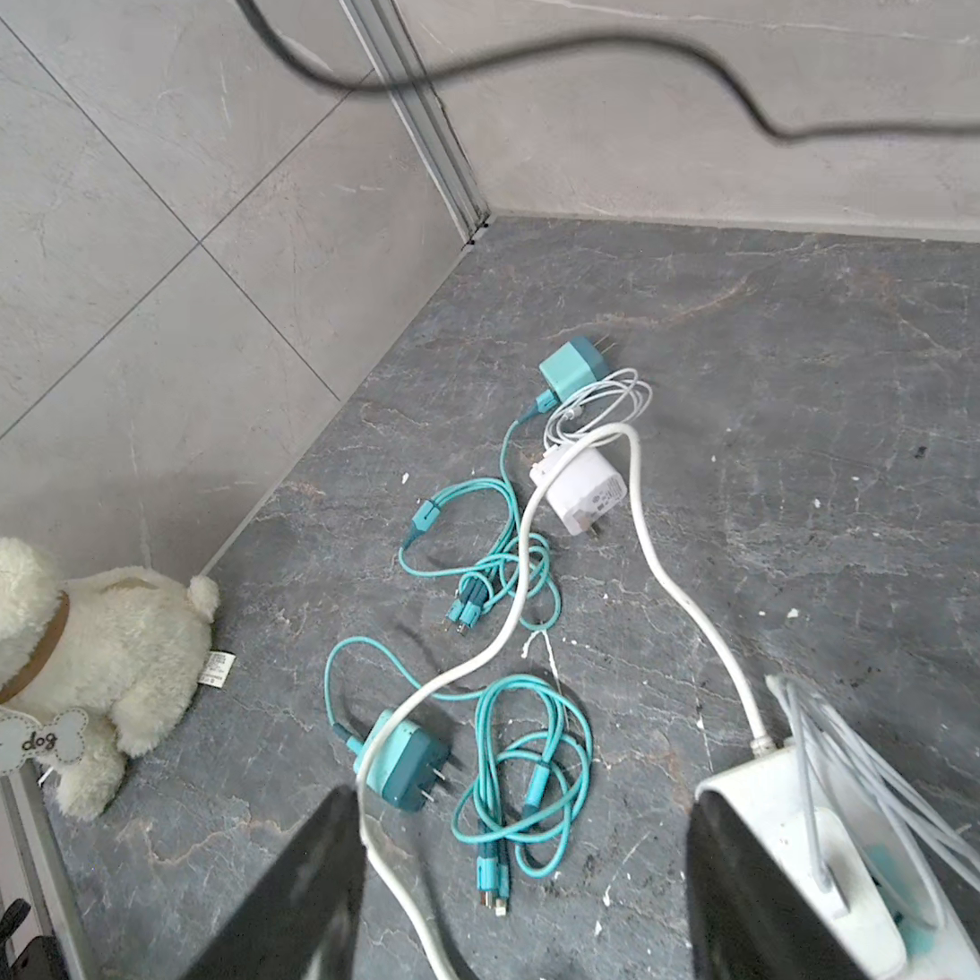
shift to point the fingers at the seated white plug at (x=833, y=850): 11.4 cm to the right and 13.5 cm down
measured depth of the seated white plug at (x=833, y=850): 22.9 cm
